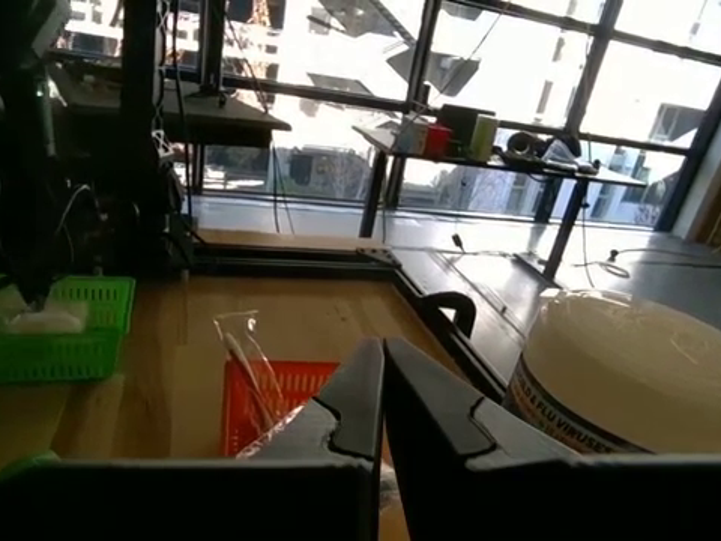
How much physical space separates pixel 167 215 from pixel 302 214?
2.842 meters

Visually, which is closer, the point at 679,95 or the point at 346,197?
the point at 346,197

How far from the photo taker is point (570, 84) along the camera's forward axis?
3.940 m

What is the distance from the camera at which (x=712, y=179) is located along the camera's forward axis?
4588 mm

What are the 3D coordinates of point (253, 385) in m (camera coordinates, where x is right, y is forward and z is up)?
(-0.087, 0.388, -0.093)

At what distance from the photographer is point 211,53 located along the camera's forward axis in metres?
1.368

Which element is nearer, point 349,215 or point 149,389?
point 149,389

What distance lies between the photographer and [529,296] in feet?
9.982

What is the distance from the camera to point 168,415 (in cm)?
41.2

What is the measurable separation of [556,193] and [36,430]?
13.962ft

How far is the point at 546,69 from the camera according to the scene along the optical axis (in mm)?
3823

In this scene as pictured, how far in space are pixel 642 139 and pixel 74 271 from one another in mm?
4935

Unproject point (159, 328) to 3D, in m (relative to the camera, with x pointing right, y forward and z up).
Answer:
(-0.222, 0.527, -0.064)

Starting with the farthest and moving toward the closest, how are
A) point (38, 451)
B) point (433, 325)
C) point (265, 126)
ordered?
1. point (265, 126)
2. point (433, 325)
3. point (38, 451)

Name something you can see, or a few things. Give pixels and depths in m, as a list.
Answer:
- green tray (33,334): 0.396 m
- orange tray (293,379): 0.424 m

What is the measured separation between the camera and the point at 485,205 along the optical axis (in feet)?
13.194

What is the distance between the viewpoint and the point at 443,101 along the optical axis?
3.678 m

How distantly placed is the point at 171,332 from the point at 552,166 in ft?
8.385
